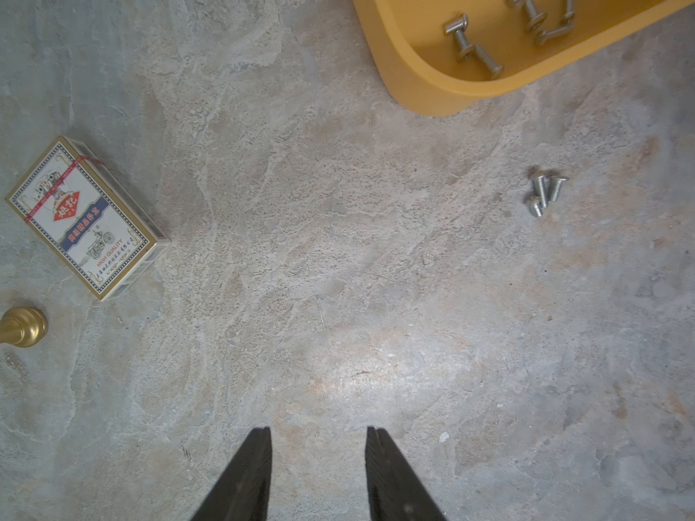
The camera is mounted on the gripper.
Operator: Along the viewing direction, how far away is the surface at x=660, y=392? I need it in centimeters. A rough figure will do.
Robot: Depth: 24 cm.
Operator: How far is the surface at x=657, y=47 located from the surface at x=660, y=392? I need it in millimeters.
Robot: Around 225 mm.
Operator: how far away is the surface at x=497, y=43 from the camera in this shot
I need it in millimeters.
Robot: That's 198 mm.
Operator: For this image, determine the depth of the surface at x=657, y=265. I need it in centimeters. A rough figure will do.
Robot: The surface at x=657, y=265 sits about 23 cm away.
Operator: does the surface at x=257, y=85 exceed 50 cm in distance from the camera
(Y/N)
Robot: N.
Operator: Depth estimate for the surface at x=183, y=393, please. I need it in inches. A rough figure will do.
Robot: About 8 in from the camera.
